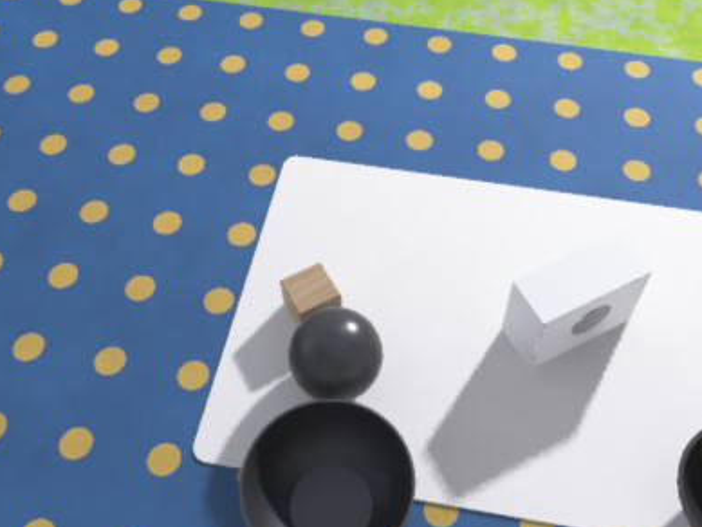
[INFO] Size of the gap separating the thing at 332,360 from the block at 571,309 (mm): 82 mm
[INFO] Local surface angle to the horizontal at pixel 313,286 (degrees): 0 deg
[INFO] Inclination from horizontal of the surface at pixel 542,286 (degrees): 0 deg
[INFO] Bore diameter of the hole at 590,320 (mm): 29 mm
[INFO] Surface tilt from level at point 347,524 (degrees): 0 deg
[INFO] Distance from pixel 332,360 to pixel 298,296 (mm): 64 mm
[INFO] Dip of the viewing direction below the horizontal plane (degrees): 57 deg
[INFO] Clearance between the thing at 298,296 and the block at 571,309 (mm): 103 mm
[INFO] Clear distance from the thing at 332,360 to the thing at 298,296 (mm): 6 mm
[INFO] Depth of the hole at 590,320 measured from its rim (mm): 8 mm
